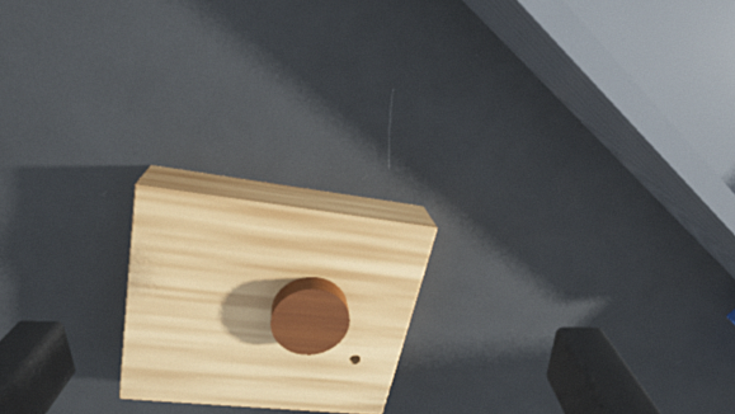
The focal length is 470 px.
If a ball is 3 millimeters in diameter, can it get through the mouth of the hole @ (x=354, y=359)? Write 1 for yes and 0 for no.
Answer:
1
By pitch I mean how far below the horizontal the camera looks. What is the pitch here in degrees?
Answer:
64°
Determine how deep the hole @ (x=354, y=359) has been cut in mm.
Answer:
4 millimeters
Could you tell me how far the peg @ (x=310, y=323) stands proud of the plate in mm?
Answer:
7 millimeters
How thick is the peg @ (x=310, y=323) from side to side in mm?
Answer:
24 millimeters
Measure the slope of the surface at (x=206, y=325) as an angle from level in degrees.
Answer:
0°
